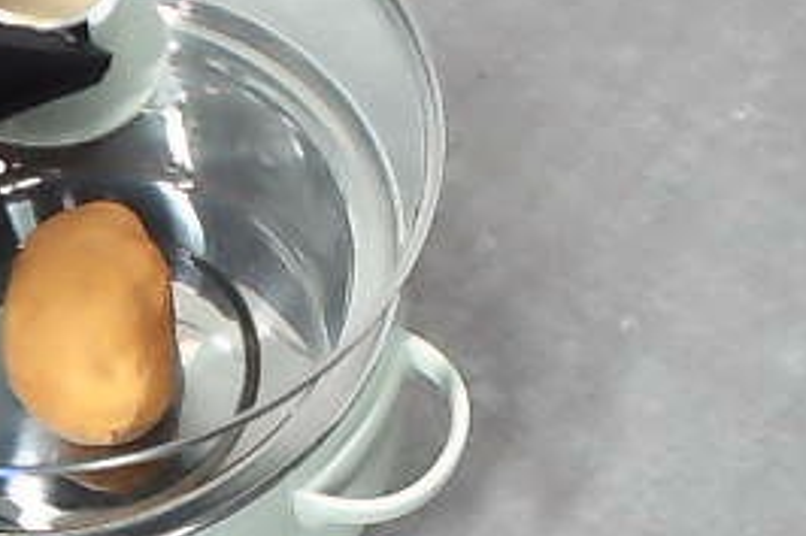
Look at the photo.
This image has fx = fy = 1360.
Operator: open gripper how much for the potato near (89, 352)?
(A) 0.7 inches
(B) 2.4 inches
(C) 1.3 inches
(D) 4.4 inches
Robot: (B) 2.4 inches
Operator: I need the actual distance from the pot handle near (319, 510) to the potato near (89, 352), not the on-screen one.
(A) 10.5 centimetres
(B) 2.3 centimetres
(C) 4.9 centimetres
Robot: (A) 10.5 centimetres
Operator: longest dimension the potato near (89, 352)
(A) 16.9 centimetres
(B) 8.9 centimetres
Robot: (B) 8.9 centimetres
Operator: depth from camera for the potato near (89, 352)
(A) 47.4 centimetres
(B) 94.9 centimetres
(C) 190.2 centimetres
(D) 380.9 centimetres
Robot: (A) 47.4 centimetres
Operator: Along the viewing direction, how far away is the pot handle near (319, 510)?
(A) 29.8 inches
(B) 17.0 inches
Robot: (B) 17.0 inches
